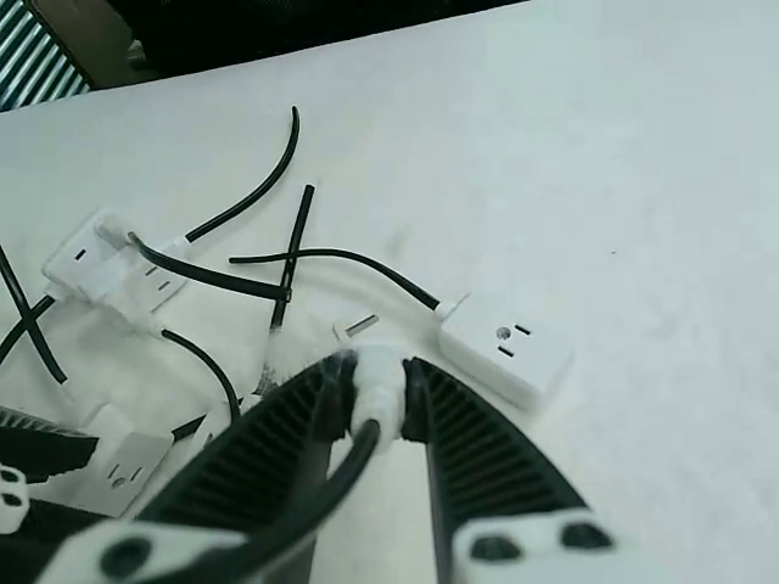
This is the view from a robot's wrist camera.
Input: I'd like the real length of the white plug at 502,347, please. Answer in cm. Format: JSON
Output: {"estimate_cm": 5.8}
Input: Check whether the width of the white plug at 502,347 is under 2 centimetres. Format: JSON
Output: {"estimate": false}
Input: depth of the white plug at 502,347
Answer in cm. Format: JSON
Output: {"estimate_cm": 21.3}
